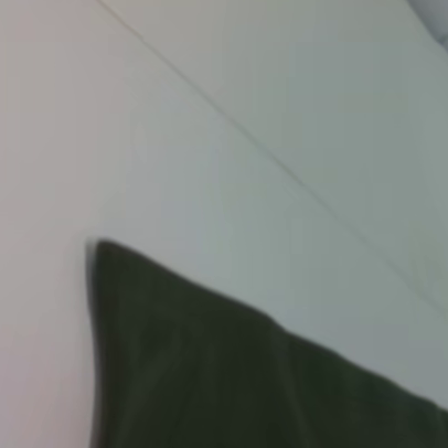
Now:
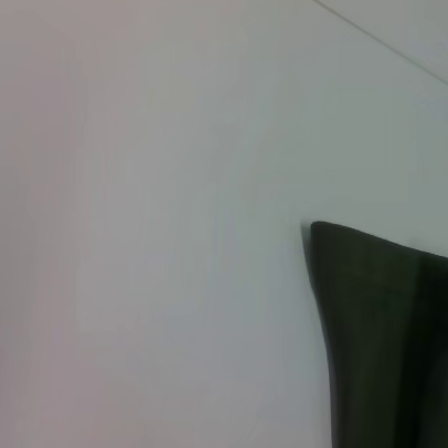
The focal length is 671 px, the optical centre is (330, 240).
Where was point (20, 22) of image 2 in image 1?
out of view
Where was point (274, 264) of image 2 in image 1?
[27, 255]
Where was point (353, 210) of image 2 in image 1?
[129, 220]
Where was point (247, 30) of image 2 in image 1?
[42, 23]
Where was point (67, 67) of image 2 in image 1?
out of view
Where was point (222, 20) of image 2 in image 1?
[15, 5]
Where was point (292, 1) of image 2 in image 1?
[98, 12]
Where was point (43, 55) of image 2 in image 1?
out of view
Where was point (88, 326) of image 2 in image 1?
out of view
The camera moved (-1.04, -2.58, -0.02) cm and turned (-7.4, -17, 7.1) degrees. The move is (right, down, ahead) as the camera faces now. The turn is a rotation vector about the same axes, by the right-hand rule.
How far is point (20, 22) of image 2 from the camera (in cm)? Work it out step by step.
Same point in image 1: out of view, so can't triangulate
Depth: about 21.8 cm
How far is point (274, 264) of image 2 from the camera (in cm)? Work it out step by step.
Same point in image 1: (27, 255)
Lens distortion: small
Corrected for the turn = (27, 255) rotated by (7.4, 17, -7.1) degrees = (242, 193)
Parallax in y = 193 - 264 = -71 px
Pixels from centre = 193 - 240 = -47 px
Depth = (focal length * move down - pixels from centre * move ahead) / parallax = (671 * (-2.58) - (-47) * (-0.02)) / (-71) = (-1731.18 - 0.94) / (-71) = -1732.12 / (-71) = 24.4 cm
